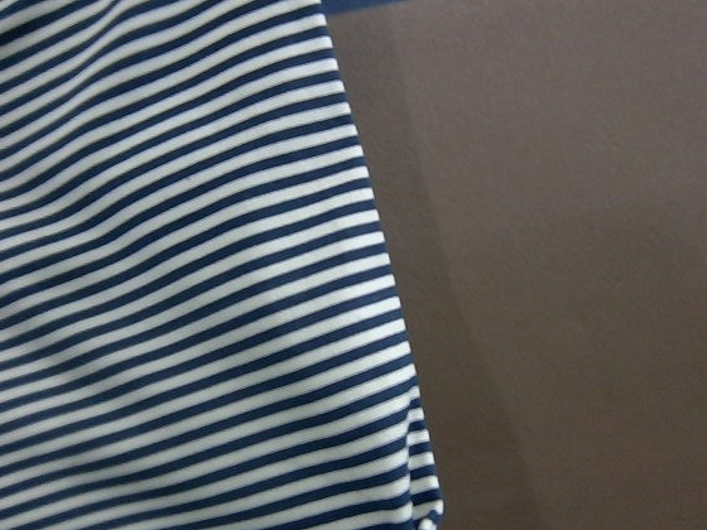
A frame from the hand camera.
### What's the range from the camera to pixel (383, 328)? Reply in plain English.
It's 156 millimeters away.

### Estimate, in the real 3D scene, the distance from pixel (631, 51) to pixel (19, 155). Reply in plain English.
Roughly 186 millimeters in a straight line.

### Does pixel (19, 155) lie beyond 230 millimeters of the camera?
nope

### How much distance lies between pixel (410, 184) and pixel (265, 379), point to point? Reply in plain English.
Roughly 72 millimeters in a straight line.

